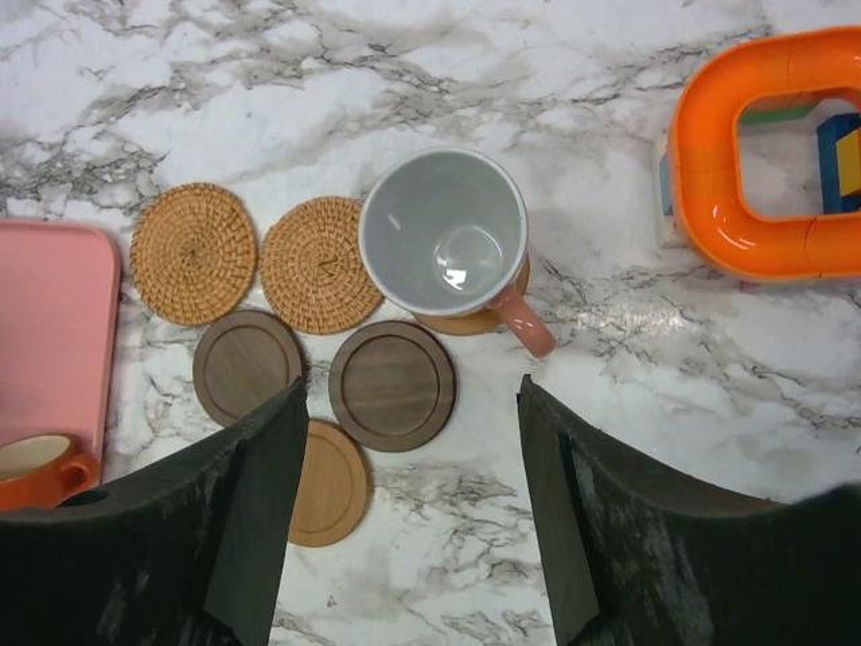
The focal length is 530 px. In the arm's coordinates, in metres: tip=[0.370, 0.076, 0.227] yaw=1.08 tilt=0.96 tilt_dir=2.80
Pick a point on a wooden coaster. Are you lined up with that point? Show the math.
Wooden coaster: at (393, 389)
Spot straight below the gripper: (490, 377)
Gap right in the picture ≈ -0.065 m
Gap up in the picture ≈ -0.008 m
Picture right, in the arm's axes = (cos(yaw), sin(yaw)) = (cos(1.08), sin(1.08)) = (0.471, 0.882)
Picture up, in the arm's axes = (-sin(yaw), cos(yaw)) = (-0.882, 0.471)
Move = gap right × picture right + gap up × picture up = -0.065 × (0.471, 0.882) + (-0.008) × (-0.882, 0.471) = (-0.024, -0.061) m
New position = tip + move = (0.370, 0.076) + (-0.024, -0.061) = (0.346, 0.015) m
Distance to move = √((-0.024)² + (-0.061)²) = 0.066 m
Lined up (within 0.02 m)? 0.066 ≥ 0.02, so no
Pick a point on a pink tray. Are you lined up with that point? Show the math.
Pink tray: at (58, 268)
Spot straight below the gripper: (490, 377)
Gap right in the picture ≈ -0.346 m
Gap up in the picture ≈ 0.091 m
Picture right, in the arm's axes = (cos(yaw), sin(yaw)) = (cos(1.08), sin(1.08)) = (0.471, 0.882)
Picture up, in the arm's axes = (-sin(yaw), cos(yaw)) = (-0.882, 0.471)
Move = gap right × picture right + gap up × picture up = -0.346 × (0.471, 0.882) + 0.091 × (-0.882, 0.471) = (-0.243, -0.262) m
New position = tip + move = (0.370, 0.076) + (-0.243, -0.262) = (0.127, -0.186) m
Distance to move = √((-0.243)² + (-0.262)²) = 0.357 m
Lined up (within 0.02 m)? 0.357 ≥ 0.02, so no
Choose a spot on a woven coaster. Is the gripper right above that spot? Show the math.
Woven coaster: at (193, 256)
Spot straight below the gripper: (490, 377)
Gap right in the picture ≈ -0.219 m
Gap up in the picture ≈ 0.092 m
Picture right, in the arm's axes = (cos(yaw), sin(yaw)) = (cos(1.08), sin(1.08)) = (0.471, 0.882)
Picture up, in the arm's axes = (-sin(yaw), cos(yaw)) = (-0.882, 0.471)
Move = gap right × picture right + gap up × picture up = -0.219 × (0.471, 0.882) + 0.092 × (-0.882, 0.471) = (-0.184, -0.150) m
New position = tip + move = (0.370, 0.076) + (-0.184, -0.150) = (0.186, -0.074) m
Distance to move = √((-0.184)² + (-0.150)²) = 0.237 m
Lined up (within 0.02 m)? 0.237 ≥ 0.02, so no
